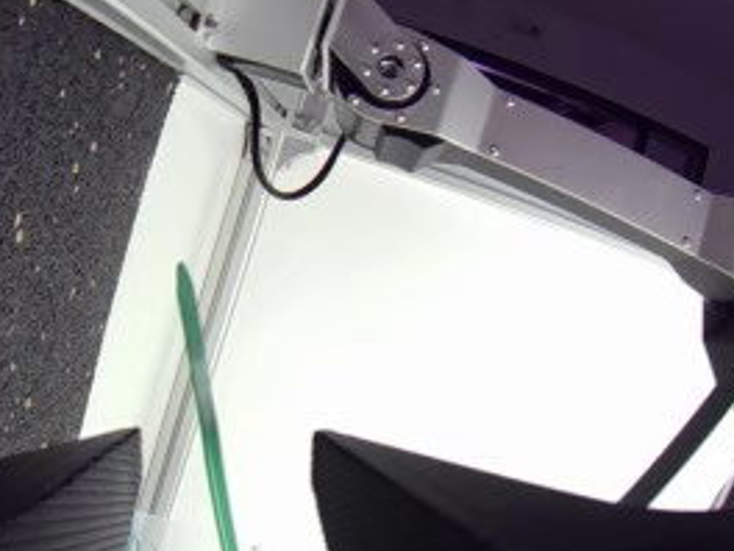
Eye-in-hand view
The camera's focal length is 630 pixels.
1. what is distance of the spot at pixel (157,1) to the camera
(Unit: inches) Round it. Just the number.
9
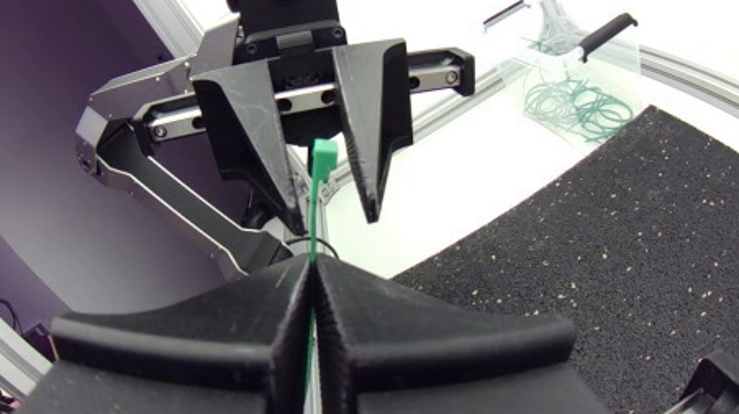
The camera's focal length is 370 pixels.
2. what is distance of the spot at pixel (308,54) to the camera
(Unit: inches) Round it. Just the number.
6
